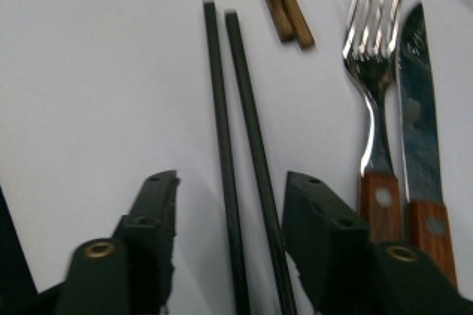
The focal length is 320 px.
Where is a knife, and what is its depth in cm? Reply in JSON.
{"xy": [421, 114], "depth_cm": 13.4}
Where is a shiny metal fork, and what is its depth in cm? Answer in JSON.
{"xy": [369, 90], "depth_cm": 14.3}
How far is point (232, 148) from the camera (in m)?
0.14
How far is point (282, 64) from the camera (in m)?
0.15
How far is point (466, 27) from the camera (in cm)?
15.6
